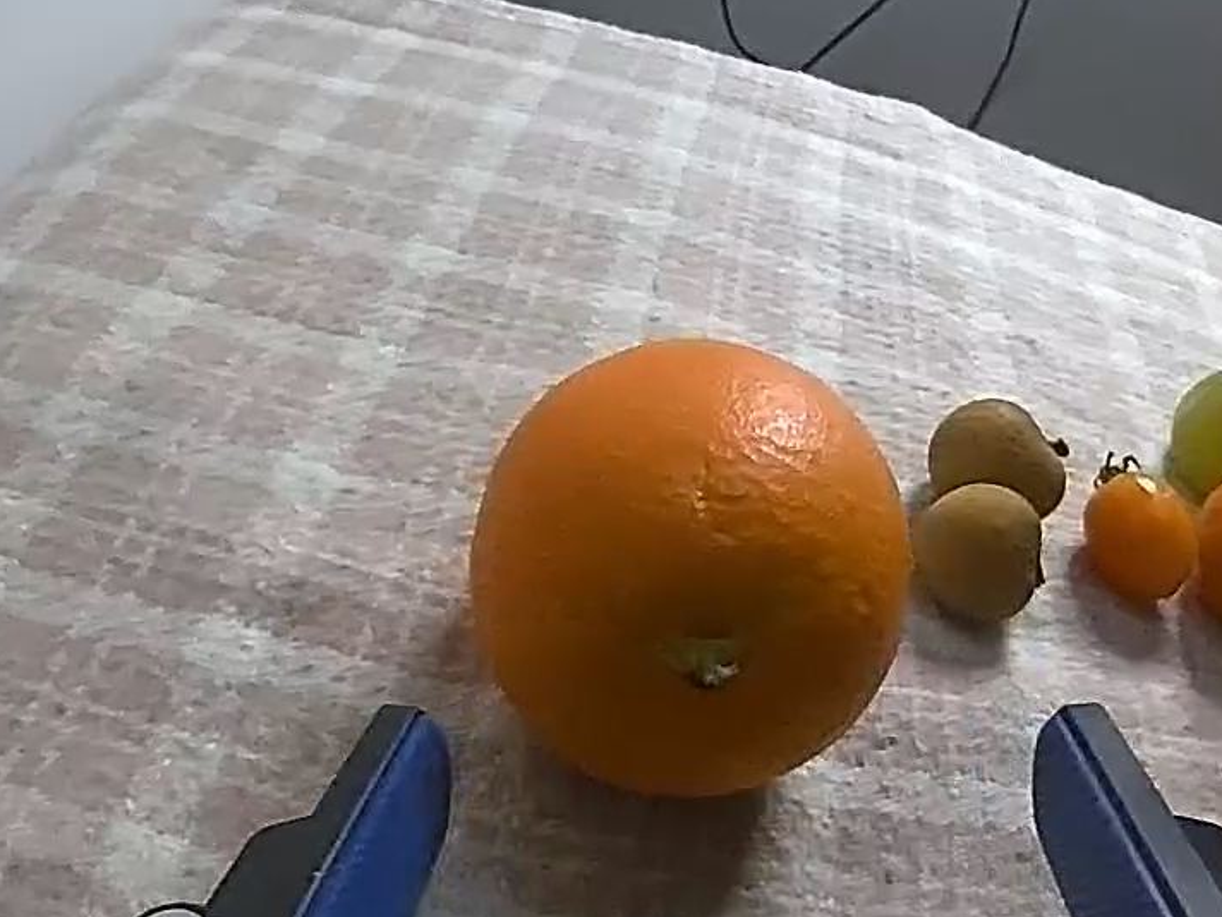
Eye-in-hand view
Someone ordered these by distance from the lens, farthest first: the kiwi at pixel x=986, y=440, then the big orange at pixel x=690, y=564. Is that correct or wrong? correct
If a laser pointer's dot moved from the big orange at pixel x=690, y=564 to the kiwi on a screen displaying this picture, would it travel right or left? right
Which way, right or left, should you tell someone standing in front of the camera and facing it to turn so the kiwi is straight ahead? left
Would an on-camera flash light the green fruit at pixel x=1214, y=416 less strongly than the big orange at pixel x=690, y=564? yes
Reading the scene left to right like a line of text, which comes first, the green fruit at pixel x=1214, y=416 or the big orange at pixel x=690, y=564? the big orange
